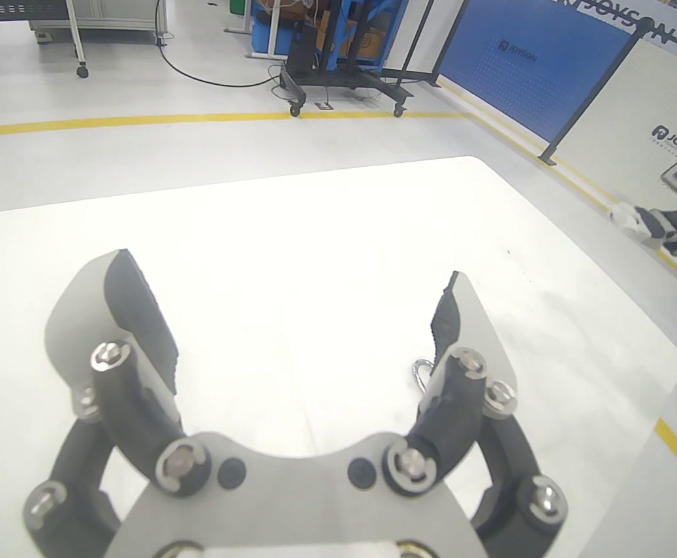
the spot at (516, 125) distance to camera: 3.015 metres.
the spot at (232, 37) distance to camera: 3.010 metres.
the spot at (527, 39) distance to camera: 2.619 metres.
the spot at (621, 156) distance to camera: 2.455 metres.
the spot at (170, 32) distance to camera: 2.683 metres.
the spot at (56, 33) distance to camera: 2.050 metres.
